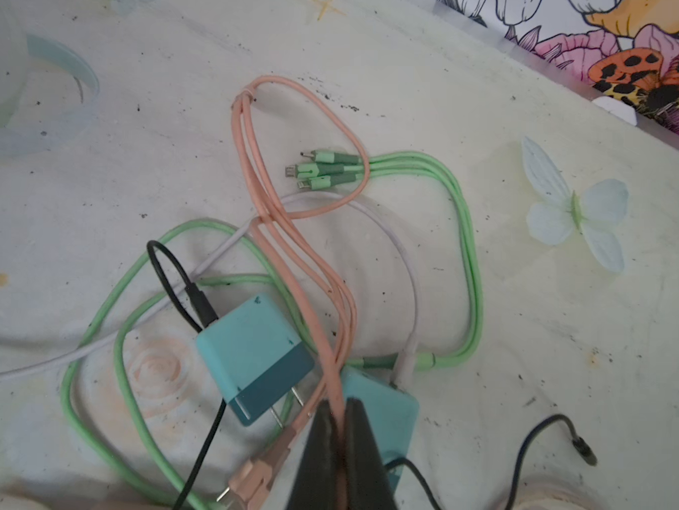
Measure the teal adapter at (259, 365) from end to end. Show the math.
Physical size ≈ 4.4 cm
Edges: (224, 316), (281, 396)
Apparent size = √((281 − 224)² + (396 − 316)²) = 98 px
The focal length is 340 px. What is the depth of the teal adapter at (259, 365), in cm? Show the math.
Distance = focal length × physical size ÷ apparent size = 340 × 4.4 ÷ 98 = 15.3 cm
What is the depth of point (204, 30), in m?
0.240
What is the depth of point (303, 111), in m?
0.239
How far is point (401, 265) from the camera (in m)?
0.221
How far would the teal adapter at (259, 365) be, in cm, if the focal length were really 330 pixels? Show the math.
Distance = focal length × physical size ÷ apparent size = 330 × 4.4 ÷ 98 = 14.8 cm
